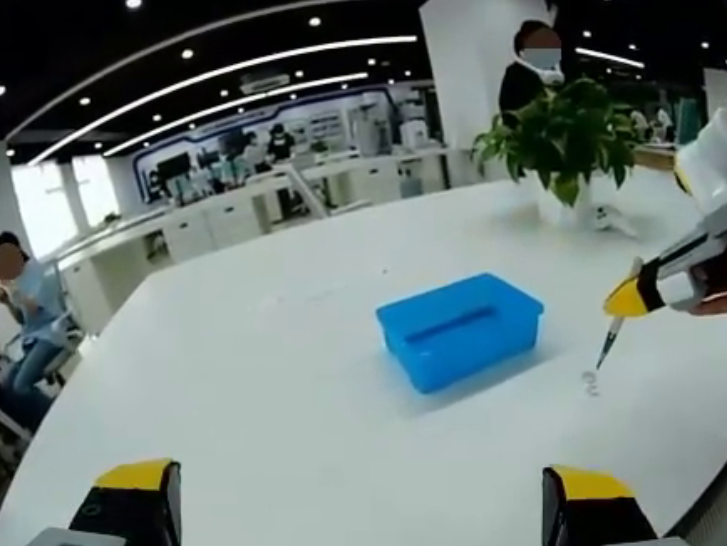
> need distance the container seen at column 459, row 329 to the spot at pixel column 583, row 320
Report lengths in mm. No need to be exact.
It comes to 172 mm.
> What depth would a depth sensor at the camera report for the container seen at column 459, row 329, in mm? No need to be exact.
The depth is 439 mm.
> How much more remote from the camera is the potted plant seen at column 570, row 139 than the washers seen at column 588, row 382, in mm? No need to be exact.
282 mm more distance.
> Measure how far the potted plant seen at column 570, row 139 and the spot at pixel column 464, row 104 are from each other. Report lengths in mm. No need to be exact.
Around 3127 mm, point to point.
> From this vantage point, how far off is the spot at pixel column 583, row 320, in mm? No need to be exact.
The depth is 397 mm.
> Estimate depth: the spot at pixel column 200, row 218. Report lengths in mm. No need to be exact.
Looks like 2539 mm.
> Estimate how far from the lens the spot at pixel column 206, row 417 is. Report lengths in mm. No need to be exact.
Maybe 370 mm.
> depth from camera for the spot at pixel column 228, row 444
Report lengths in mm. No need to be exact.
Looks like 325 mm.
